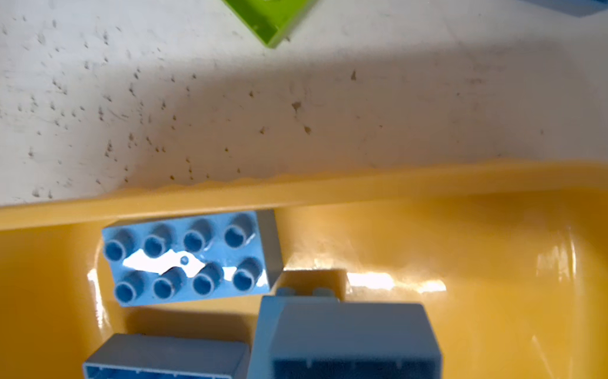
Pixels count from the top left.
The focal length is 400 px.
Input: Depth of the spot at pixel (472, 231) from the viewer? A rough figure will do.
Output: Maybe 15cm.
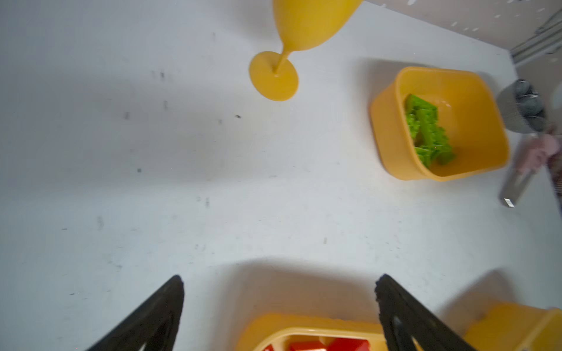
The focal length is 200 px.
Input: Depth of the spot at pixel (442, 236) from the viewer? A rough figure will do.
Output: Maybe 34cm.
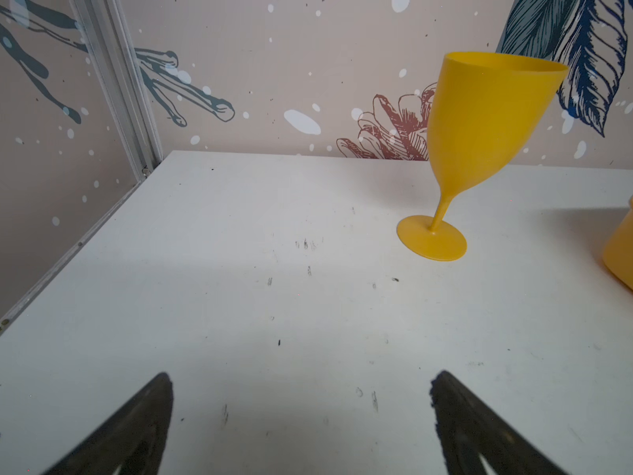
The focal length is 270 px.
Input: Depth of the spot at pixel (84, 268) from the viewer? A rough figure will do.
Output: Maybe 25cm.
